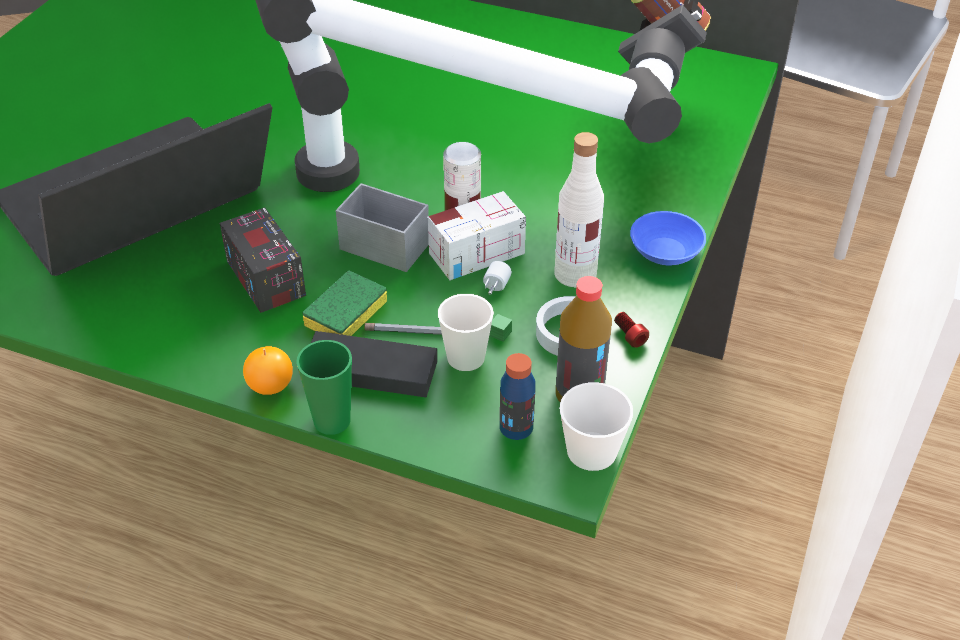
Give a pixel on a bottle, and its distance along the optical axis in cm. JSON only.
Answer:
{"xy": [583, 338], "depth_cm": 140.1}

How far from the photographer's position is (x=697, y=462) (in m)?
2.383

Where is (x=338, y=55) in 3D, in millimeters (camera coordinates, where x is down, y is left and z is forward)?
(-466, 249, 2081)

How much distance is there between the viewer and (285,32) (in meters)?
1.606

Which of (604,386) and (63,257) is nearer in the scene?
(604,386)

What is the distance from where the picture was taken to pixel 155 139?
1.881 metres

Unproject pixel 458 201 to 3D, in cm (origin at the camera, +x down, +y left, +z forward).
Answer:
(-16.9, 3.1, 168.6)

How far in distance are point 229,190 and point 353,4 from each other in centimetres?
34.4

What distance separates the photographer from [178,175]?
1.633 m

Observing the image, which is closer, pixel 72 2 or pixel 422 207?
pixel 422 207

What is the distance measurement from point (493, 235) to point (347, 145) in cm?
32.8

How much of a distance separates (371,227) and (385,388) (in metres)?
0.260

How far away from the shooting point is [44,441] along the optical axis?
2.418 meters

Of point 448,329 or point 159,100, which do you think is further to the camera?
point 159,100

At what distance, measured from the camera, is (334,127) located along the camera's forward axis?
5.749 feet

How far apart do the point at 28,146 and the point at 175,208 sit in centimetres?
35.3

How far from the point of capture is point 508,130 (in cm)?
192.2

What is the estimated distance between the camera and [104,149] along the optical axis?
1.862 metres

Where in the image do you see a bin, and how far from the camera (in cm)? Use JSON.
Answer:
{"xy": [380, 236], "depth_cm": 165.2}
